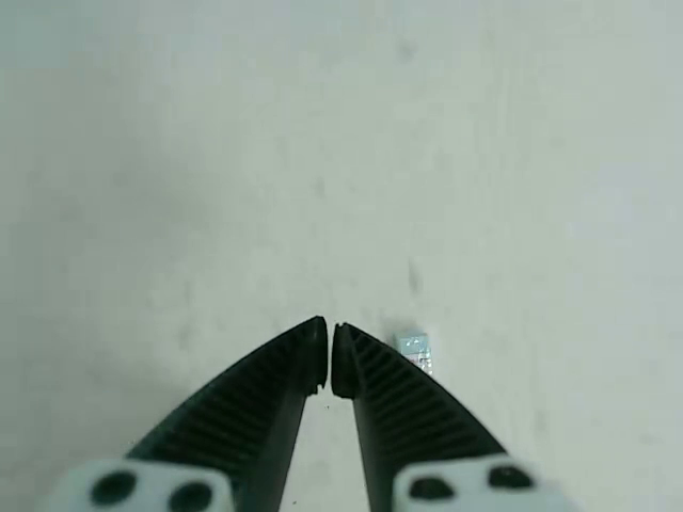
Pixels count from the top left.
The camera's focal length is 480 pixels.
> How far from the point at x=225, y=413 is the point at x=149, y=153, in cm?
21.6 centimeters
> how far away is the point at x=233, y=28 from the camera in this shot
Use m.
0.268 meters
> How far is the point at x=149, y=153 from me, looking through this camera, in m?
0.271 meters
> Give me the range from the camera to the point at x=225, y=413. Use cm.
9.5 centimeters
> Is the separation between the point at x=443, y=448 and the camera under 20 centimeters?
yes
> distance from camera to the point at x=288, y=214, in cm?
26.8 centimeters
